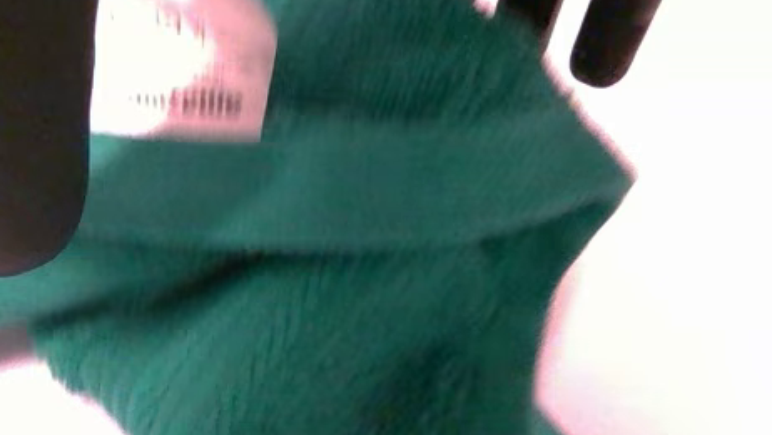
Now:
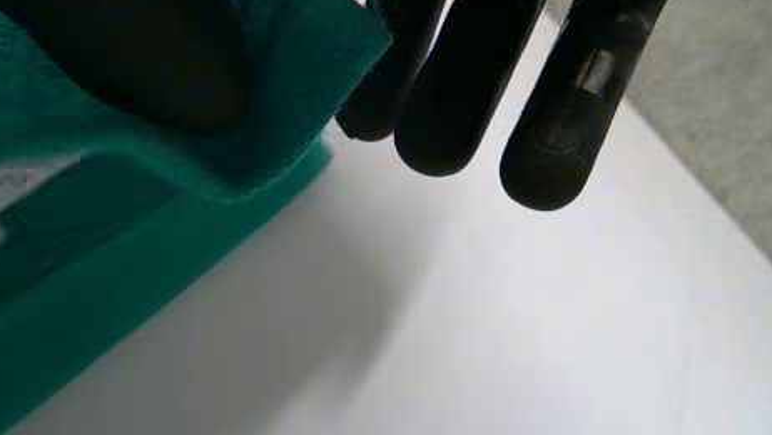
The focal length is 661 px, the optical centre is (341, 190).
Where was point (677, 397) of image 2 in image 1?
out of view
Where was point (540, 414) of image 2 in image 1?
out of view
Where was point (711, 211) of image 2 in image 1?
out of view
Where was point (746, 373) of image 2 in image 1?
out of view
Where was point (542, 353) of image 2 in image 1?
out of view
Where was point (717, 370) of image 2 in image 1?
out of view
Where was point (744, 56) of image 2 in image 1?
out of view
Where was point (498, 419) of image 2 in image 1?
out of view
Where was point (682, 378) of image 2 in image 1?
out of view
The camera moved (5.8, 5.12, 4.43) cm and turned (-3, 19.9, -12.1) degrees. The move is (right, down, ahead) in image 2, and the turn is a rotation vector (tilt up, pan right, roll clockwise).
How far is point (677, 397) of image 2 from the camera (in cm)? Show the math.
Same point in image 1: out of view, so can't triangulate
Estimated depth ≈ 29.2 cm
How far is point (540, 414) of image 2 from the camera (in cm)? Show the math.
Same point in image 1: out of view, so can't triangulate
Estimated depth ≈ 22.3 cm
